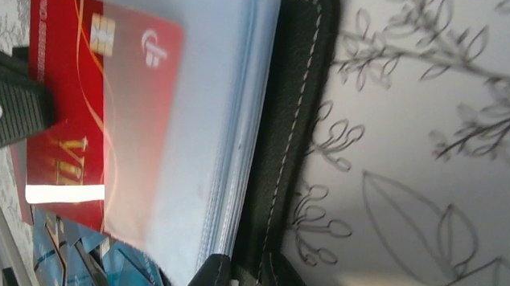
Question: In the camera image, does the red card seen at (104, 46) fail to be on the gripper's right?
Answer: yes

Question: Which side of the red card seen at (104, 46) is its near side to the gripper, right or left, as the camera sees it?
Answer: right

